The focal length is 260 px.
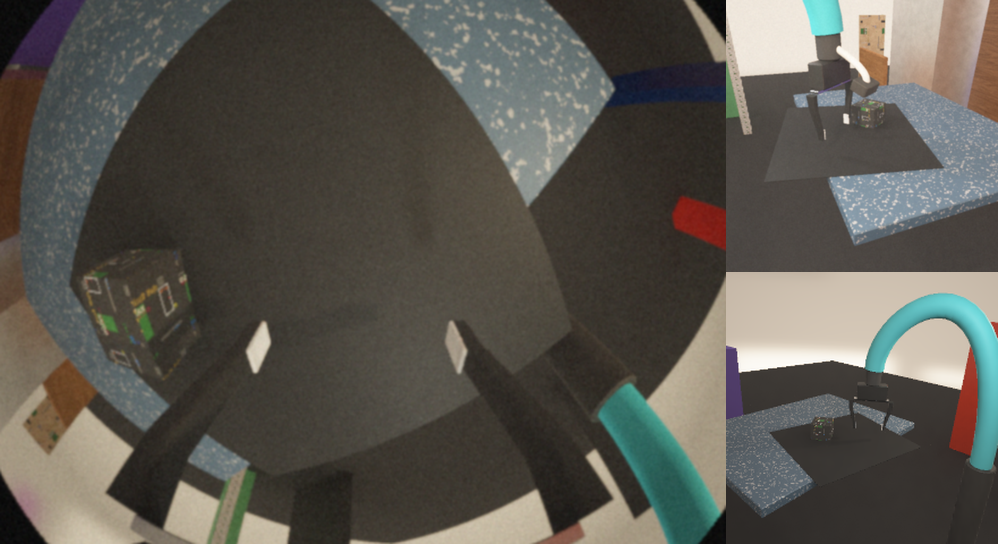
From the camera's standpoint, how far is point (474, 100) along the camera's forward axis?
0.126 meters

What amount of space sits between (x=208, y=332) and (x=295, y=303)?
3.44 inches

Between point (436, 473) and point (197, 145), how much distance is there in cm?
257.6

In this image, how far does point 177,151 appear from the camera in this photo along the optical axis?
13.6 cm

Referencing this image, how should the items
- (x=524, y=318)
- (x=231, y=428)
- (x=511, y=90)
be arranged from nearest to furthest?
(x=511, y=90), (x=524, y=318), (x=231, y=428)

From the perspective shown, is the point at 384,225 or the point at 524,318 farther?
the point at 524,318

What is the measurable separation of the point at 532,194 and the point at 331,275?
5.73 inches

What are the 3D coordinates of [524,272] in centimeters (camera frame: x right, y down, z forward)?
(11.6, 0.0, 16.4)

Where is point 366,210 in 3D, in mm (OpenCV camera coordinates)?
(2, -36, 152)

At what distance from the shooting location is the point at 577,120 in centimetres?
12.2

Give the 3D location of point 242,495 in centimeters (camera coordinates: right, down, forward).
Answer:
(-111.2, 200.0, 157.4)

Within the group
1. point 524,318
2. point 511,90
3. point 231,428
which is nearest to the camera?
point 511,90

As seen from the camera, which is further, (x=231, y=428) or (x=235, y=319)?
(x=231, y=428)

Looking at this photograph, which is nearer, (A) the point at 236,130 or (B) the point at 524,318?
(A) the point at 236,130

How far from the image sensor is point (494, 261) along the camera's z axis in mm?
162

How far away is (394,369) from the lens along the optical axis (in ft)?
0.642

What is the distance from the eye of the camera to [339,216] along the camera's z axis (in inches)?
6.03

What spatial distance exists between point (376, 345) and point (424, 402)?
0.262 feet

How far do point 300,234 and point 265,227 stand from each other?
0.024 metres

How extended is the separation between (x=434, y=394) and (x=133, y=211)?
0.299 meters

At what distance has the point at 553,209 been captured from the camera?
95.6 centimetres

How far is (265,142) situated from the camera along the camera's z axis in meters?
0.137

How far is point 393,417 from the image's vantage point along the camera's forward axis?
0.219 metres
